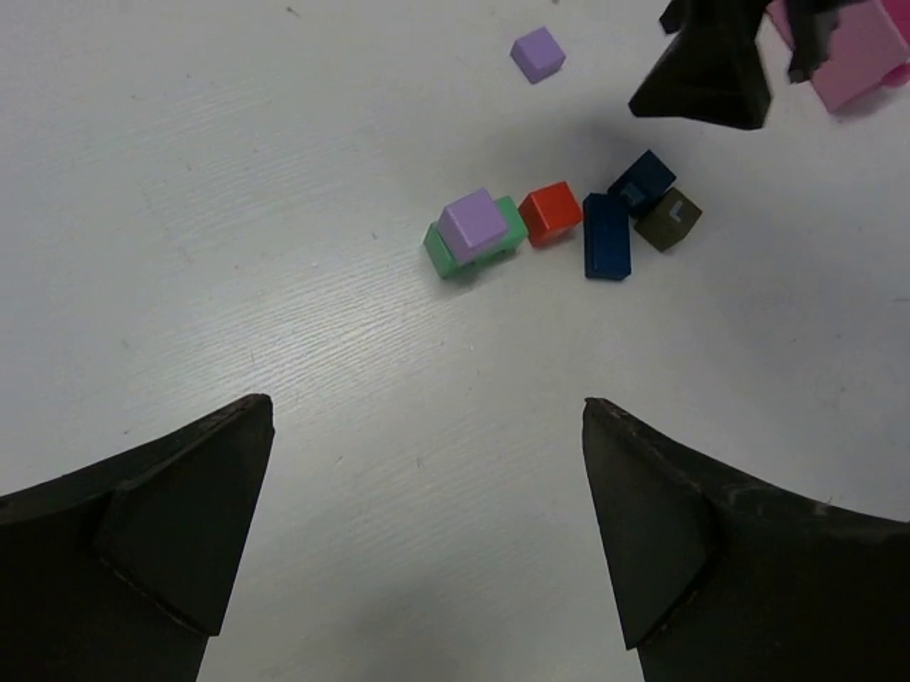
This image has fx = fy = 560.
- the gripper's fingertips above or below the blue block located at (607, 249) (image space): below
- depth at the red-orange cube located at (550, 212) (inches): 15
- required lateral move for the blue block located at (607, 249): right
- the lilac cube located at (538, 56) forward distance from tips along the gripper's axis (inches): 14
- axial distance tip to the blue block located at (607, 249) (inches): 9
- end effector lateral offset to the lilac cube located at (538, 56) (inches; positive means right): +3
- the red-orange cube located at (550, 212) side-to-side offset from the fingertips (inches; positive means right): +3
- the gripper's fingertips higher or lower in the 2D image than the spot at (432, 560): higher
